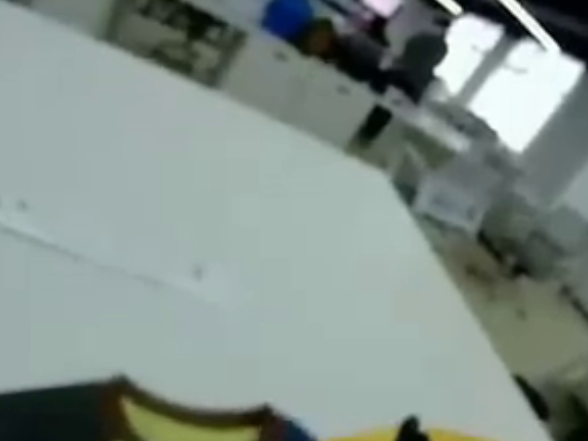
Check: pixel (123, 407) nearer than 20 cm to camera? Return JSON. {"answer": false}
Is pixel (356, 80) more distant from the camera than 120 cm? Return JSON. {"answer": true}
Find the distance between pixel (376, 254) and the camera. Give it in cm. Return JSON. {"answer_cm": 69.3}
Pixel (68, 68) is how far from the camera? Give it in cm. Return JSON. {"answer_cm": 64.2}
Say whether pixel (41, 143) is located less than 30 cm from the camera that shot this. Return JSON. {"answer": false}
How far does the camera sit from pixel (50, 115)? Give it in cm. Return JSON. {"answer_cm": 51.1}
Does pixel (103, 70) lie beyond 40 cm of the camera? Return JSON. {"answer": true}
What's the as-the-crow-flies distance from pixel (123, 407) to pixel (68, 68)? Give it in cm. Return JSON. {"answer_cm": 59.8}
